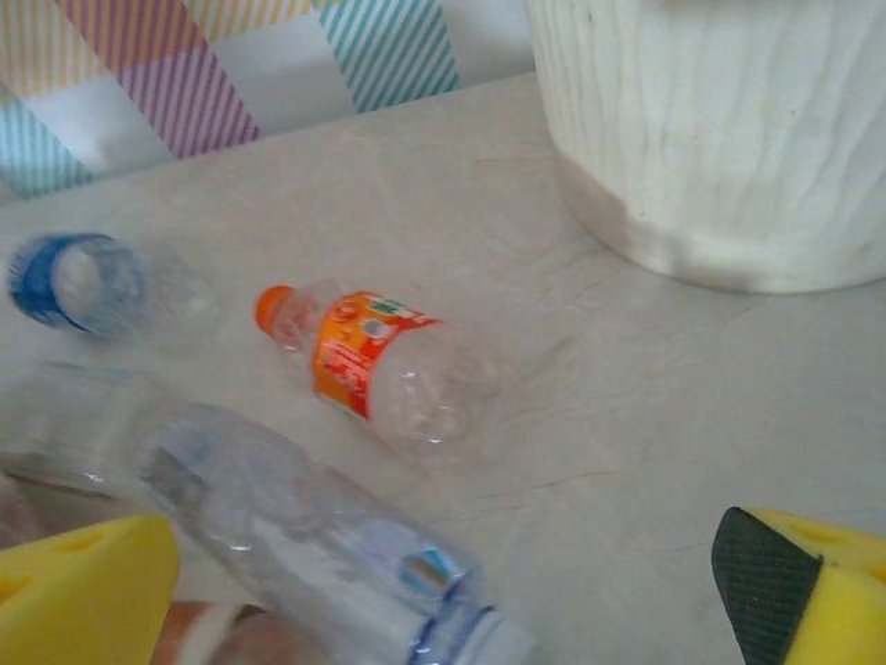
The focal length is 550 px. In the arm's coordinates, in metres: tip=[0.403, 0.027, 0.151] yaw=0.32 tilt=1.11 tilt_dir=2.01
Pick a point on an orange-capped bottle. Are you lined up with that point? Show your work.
Orange-capped bottle: at (374, 360)
Where the gripper would land if it went straight down: (527, 635)
Error right in the picture ≈ -0.049 m
Error up in the picture ≈ 0.097 m
Picture right, in the arm's axes = (cos(yaw), sin(yaw)) = (cos(0.32), sin(0.32)) = (0.949, 0.315)
Picture up, in the arm's axes = (-sin(yaw), cos(yaw)) = (-0.315, 0.949)
Move = error right × picture right + error up × picture up = -0.049 × (0.949, 0.315) + 0.097 × (-0.315, 0.949) = (-0.077, 0.077) m
New position = tip + move = (0.403, 0.027) + (-0.077, 0.077) = (0.326, 0.104) m
Length of the move = √((-0.077)² + 0.077²) = 0.109 m
Lined up (within 0.02 m)? 0.109 ≥ 0.02, so no
